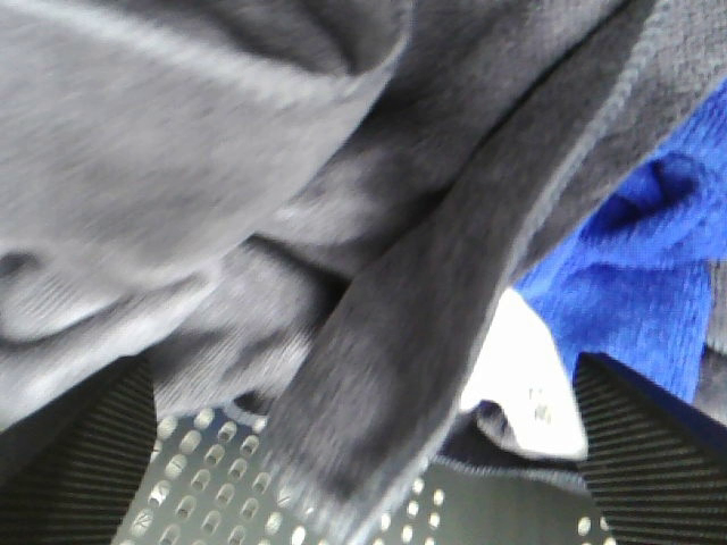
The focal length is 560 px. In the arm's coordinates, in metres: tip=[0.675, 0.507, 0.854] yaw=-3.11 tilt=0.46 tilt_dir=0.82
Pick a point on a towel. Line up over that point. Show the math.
Towel: at (375, 285)
Where the gripper would land: (365, 384)
Offset right in the image: about -0.007 m
Offset up in the image: about 0.003 m
Image right, in the arm's axes = (cos(yaw), sin(yaw)) = (cos(-3.11), sin(-3.11)) = (-1.000, -0.032)
Image up, in the arm's axes = (-sin(yaw), cos(yaw)) = (0.032, -1.000)
Move = offset right * image right + offset up * image up = -0.007 * (-1.000, -0.032) + 0.003 * (0.032, -1.000) = (0.007, -0.003) m
Goal = tip + move = (0.675, 0.507) + (0.007, -0.003) = (0.682, 0.504) m
Distance to move = sqrt(0.007^2 + (-0.003)^2) = 0.008 m
Lined up before the move (within 0.02 m)? 0.008 < 0.02, so yes
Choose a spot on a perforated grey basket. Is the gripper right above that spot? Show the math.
Perforated grey basket: at (217, 500)
Where the gripper would land: (365, 384)
Offset right in the image: about -0.054 m
Offset up in the image: about -0.096 m
Image right, in the arm's axes = (cos(yaw), sin(yaw)) = (cos(-3.11), sin(-3.11)) = (-1.000, -0.032)
Image up, in the arm's axes = (-sin(yaw), cos(yaw)) = (0.032, -1.000)
Move = offset right * image right + offset up * image up = -0.054 * (-1.000, -0.032) + (-0.096) * (0.032, -1.000) = (0.051, 0.098) m
Goal = tip + move = (0.675, 0.507) + (0.051, 0.098) = (0.726, 0.605) m
Distance to move = sqrt(0.051^2 + 0.098^2) = 0.110 m
Lined up (within 0.02 m)? 0.110 >= 0.02, so no
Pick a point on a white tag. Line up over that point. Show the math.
White tag: at (517, 376)
Where the gripper would land: (365, 384)
Offset right in the image: about 0.029 m
Offset up in the image: about 0.010 m
Image right, in the arm's axes = (cos(yaw), sin(yaw)) = (cos(-3.11), sin(-3.11)) = (-1.000, -0.032)
Image up, in the arm's axes = (-sin(yaw), cos(yaw)) = (0.032, -1.000)
Move = offset right * image right + offset up * image up = 0.029 * (-1.000, -0.032) + 0.010 * (0.032, -1.000) = (-0.029, -0.011) m
Goal = tip + move = (0.675, 0.507) + (-0.029, -0.011) = (0.646, 0.496) m
Distance to move = sqrt((-0.029)^2 + (-0.011)^2) = 0.031 m
Lined up before the move (within 0.02 m)? 0.031 >= 0.02, so no
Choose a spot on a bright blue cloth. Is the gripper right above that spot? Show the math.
Bright blue cloth: at (636, 274)
Where the gripper would land: (365, 384)
Offset right in the image: about 0.056 m
Offset up in the image: about 0.003 m
Image right, in the arm's axes = (cos(yaw), sin(yaw)) = (cos(-3.11), sin(-3.11)) = (-1.000, -0.032)
Image up, in the arm's axes = (-sin(yaw), cos(yaw)) = (0.032, -1.000)
Move = offset right * image right + offset up * image up = 0.056 * (-1.000, -0.032) + 0.003 * (0.032, -1.000) = (-0.056, -0.005) m
Goal = tip + move = (0.675, 0.507) + (-0.056, -0.005) = (0.619, 0.502) m
Distance to move = sqrt((-0.056)^2 + (-0.005)^2) = 0.056 m
Lined up (within 0.02 m)? 0.056 >= 0.02, so no
